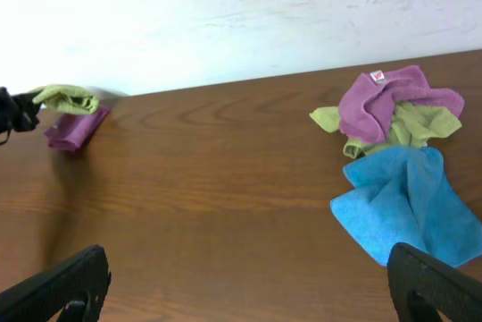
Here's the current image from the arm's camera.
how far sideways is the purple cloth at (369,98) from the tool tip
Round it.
right: 0.20 m
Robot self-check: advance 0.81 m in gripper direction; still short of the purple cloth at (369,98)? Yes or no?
no
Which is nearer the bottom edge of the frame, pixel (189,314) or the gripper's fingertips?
pixel (189,314)
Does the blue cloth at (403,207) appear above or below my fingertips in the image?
above
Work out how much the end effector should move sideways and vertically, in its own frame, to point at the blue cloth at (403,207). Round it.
right: 0.22 m, down: 0.16 m
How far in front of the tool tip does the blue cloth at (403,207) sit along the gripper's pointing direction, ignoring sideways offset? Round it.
~0.27 m
